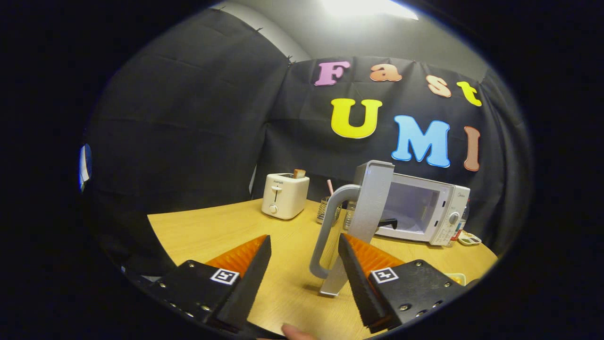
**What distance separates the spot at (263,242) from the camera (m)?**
0.123 m

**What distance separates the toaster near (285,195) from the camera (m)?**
0.492 m

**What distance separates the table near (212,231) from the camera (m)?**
0.308 m

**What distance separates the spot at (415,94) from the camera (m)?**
0.627 m

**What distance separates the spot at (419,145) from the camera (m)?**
0.630 m

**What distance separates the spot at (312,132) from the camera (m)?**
0.900 m

